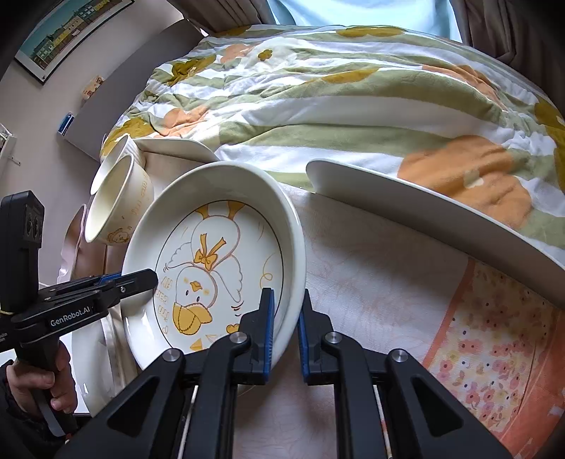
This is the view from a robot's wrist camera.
Query: At which pixel can you see the pale cloth-covered tabletop, and how far away, in millimeters? If something is missing from the image, reply skip.
Result: <371, 268>, 118 millimeters
Query: Depth of the floral quilt located at <335, 88> minus depth of the point at <453, 204>? In millimeters, please. Digits only. If something is missing from the image, reply skip.
Result: 267
